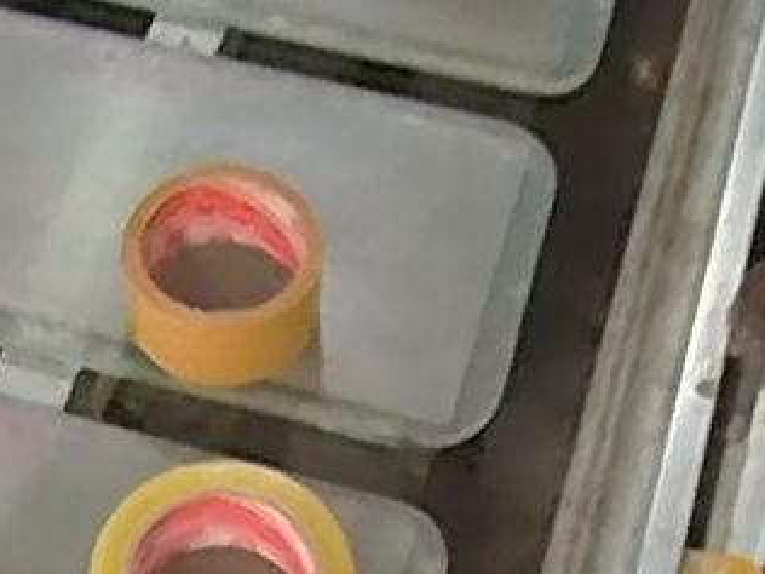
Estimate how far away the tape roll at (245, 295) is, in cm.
75.7
